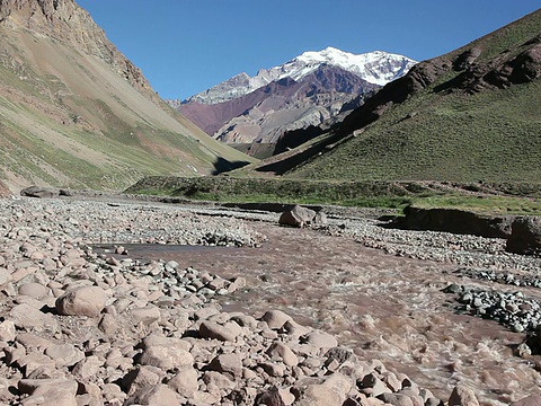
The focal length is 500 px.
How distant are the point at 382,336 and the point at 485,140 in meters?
76.2

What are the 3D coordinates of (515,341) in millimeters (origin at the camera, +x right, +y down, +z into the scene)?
(5292, 2981, 10718)

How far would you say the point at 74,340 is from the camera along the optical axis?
7.16 m

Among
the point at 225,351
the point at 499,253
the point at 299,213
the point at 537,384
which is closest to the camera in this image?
the point at 225,351

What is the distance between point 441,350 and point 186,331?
5322 millimetres

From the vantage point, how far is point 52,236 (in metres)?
17.5

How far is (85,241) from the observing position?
61.7 feet

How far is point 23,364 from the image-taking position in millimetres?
5877

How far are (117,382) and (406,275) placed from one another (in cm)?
1349

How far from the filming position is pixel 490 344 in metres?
10.6

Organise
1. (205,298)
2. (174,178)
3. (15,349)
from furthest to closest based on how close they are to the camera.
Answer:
(174,178) → (205,298) → (15,349)

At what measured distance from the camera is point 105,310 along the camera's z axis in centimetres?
809

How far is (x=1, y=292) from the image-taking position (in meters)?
8.19

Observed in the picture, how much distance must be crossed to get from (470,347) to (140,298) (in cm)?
689

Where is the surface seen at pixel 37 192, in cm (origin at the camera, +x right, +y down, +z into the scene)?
(-2452, -113, 5327)

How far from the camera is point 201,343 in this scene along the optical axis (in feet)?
25.0

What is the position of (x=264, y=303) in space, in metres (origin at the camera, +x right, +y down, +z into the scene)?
(-0.15, 2.50, 12.43)

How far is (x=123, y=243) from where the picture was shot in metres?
20.3

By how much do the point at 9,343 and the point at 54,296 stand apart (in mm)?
2559

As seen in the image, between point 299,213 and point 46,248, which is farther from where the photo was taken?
point 299,213

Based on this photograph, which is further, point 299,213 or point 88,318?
point 299,213

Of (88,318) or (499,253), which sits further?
(499,253)

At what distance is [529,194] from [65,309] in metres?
57.0
